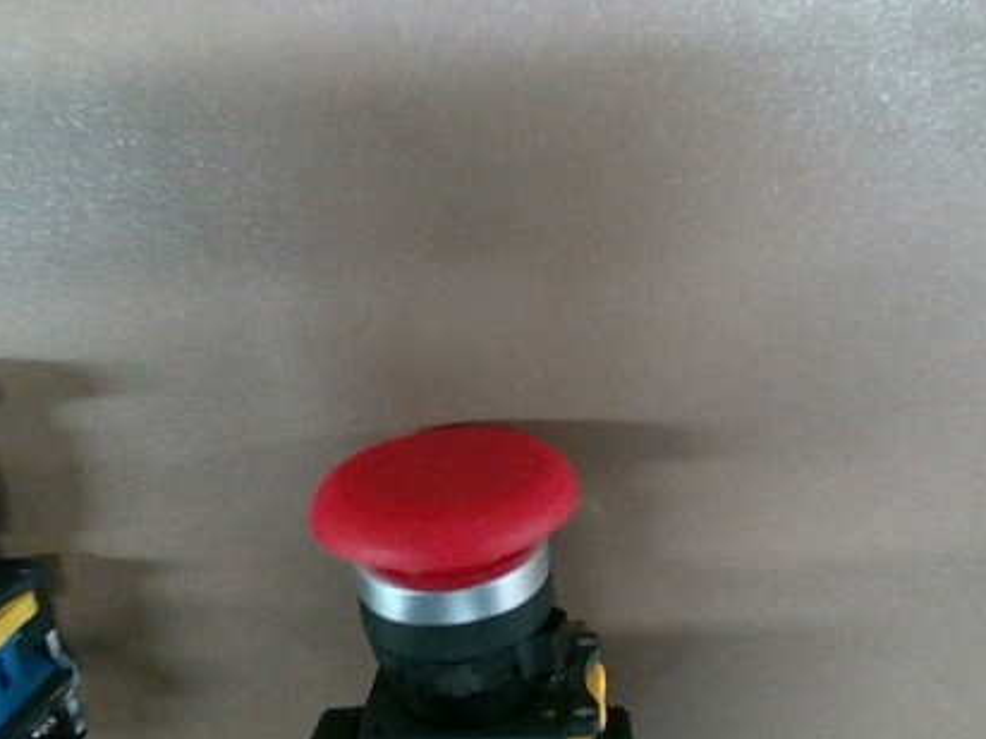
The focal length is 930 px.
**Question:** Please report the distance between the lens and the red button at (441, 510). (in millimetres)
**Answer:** The z-distance from the camera to the red button at (441, 510) is 133 millimetres.

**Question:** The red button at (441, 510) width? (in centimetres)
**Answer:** Edge to edge, the red button at (441, 510) spans 3.9 centimetres.

